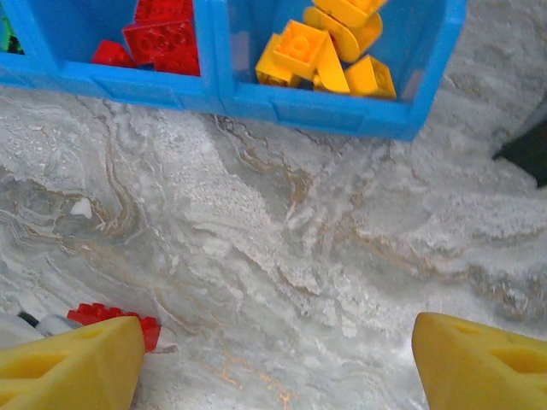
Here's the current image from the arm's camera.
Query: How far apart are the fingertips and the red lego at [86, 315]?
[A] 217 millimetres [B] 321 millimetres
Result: A
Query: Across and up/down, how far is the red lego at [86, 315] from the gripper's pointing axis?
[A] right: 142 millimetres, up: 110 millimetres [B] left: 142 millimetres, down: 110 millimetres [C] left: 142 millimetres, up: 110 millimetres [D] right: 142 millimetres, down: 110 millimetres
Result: B
